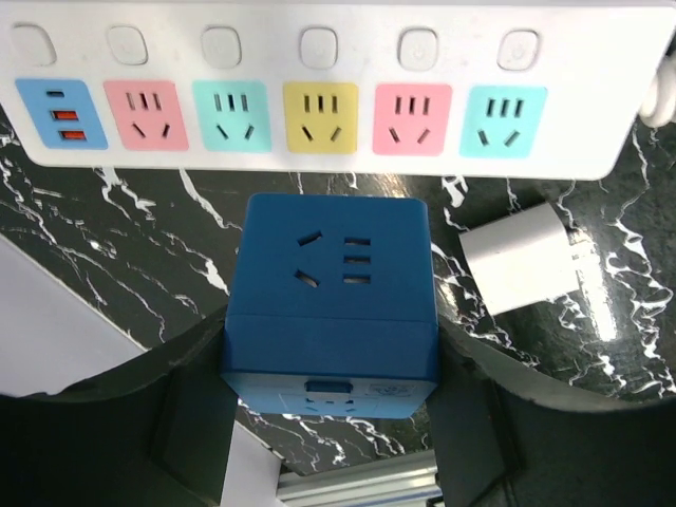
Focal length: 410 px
estimated width of the blue cube-shaped socket adapter - 2 in
nearest pick (the blue cube-shaped socket adapter, the small white plug block) - The blue cube-shaped socket adapter
true width of the small white plug block - 2 in
